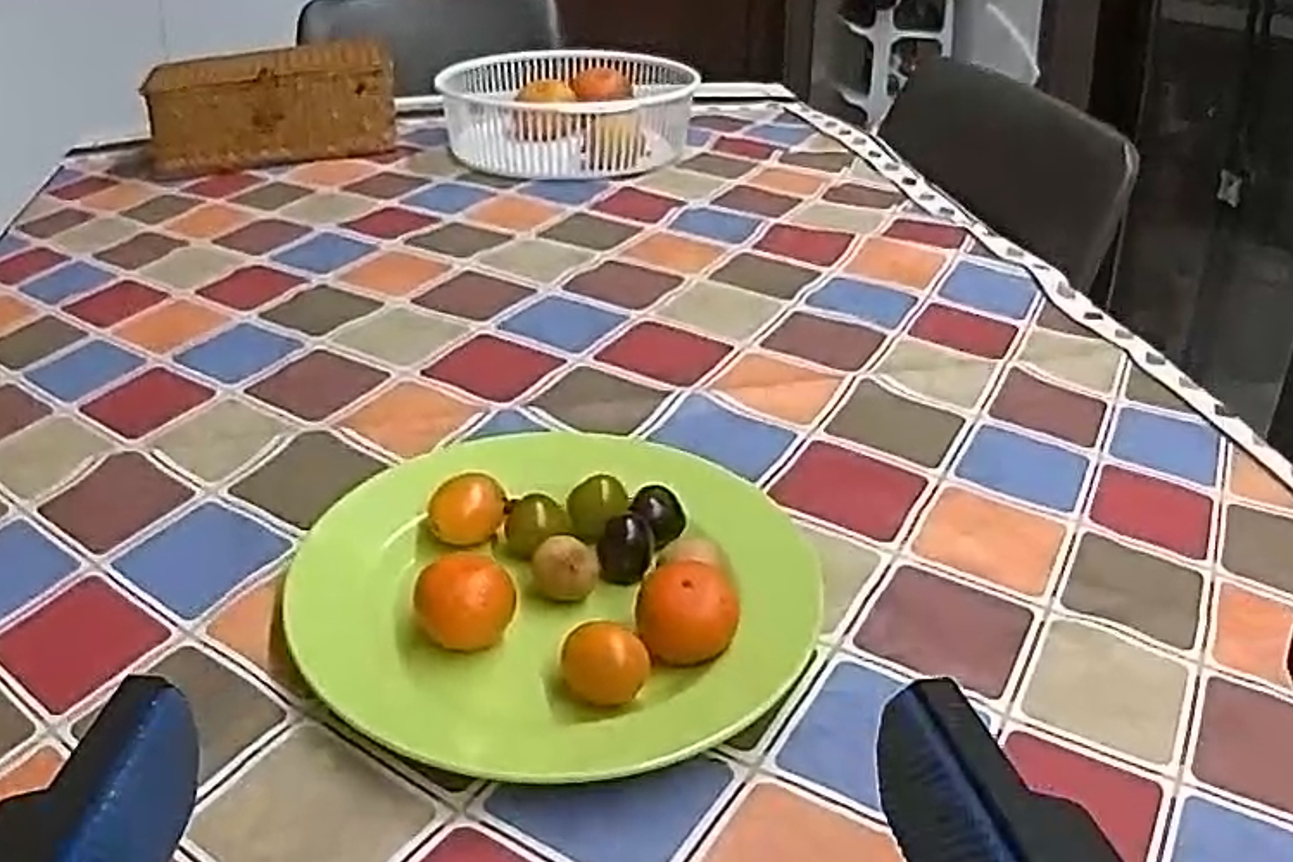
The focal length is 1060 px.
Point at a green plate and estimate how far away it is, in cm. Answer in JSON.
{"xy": [378, 672], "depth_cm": 39.6}
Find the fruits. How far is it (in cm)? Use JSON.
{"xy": [577, 577], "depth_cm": 42.8}
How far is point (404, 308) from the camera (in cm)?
71.4
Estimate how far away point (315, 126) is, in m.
1.023
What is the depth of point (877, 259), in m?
0.773
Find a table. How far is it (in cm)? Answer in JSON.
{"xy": [240, 845], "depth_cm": 33.6}
